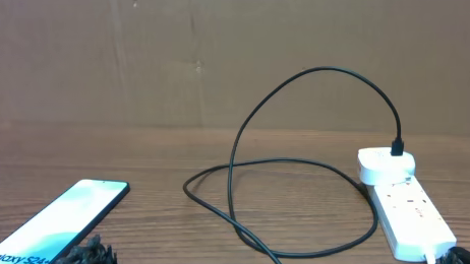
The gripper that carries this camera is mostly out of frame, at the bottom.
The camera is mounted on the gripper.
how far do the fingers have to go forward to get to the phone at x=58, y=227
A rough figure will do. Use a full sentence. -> The approach-axis offset between the TCP and the phone at x=58, y=227 is 22 centimetres.
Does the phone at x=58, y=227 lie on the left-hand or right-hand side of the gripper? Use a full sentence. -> To grasp the phone at x=58, y=227, the jaws have to slide left.
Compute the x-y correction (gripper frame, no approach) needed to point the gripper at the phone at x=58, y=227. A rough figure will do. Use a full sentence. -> It's 25 centimetres left and 17 centimetres down in the gripper's frame.
